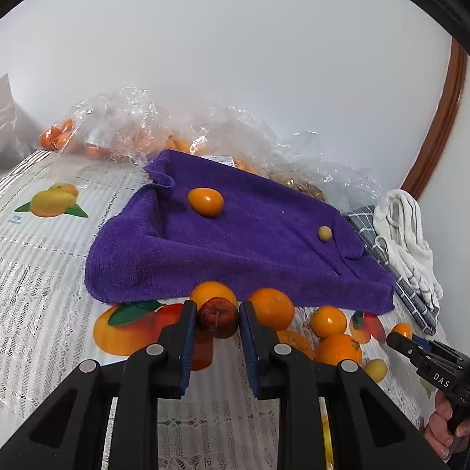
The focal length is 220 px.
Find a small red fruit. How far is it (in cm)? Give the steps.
Location: (217, 317)
Edge pixels: (209, 333), (230, 301)
Apparent span = sqrt((230 - 209)^2 + (333 - 301)^2) = 38 px
Actual span: about 2.0 cm
Depth = focal length * actual span / apparent span = 220 * 2.0 / 38 = 11.6 cm
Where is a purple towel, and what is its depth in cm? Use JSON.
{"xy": [157, 248], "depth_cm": 14.4}
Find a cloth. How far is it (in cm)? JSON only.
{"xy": [396, 216], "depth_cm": 37.8}
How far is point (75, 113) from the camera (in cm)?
24.1
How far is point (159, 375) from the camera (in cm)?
6.6
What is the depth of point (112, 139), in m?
0.266
